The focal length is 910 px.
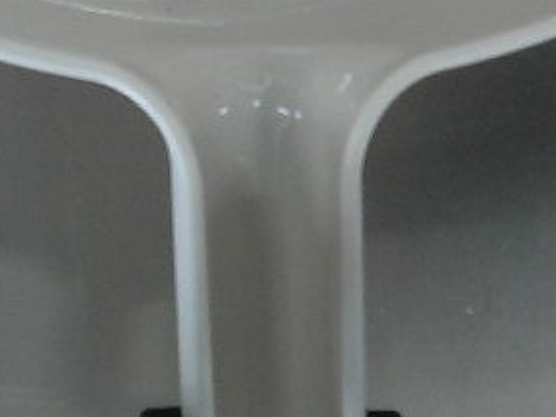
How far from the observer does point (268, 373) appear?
155 millimetres

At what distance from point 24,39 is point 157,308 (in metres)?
0.097

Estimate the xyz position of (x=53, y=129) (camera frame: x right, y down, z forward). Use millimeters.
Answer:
(-52, -19, 211)

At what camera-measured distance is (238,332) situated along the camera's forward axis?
0.503 feet

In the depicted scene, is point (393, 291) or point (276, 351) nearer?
point (276, 351)

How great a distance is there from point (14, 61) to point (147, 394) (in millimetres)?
116

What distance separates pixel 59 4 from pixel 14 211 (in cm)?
5.5

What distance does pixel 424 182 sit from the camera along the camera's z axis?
22.9 cm

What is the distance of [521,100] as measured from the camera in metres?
0.226

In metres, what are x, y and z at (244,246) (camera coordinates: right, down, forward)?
(-0.006, 0.006, 0.154)

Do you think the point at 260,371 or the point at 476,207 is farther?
the point at 476,207

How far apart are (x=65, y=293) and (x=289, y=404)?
87mm

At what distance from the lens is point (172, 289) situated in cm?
22.6

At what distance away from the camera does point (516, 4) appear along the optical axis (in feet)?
0.532

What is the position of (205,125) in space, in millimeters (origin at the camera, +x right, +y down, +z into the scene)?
(-12, -14, 153)

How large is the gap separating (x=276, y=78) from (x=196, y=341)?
4.6cm

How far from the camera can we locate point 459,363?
24.4 centimetres

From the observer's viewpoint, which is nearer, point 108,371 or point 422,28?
point 422,28

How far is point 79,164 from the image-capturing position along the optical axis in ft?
0.702

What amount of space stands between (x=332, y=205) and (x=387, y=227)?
8.0 cm

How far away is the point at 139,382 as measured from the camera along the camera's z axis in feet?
0.760
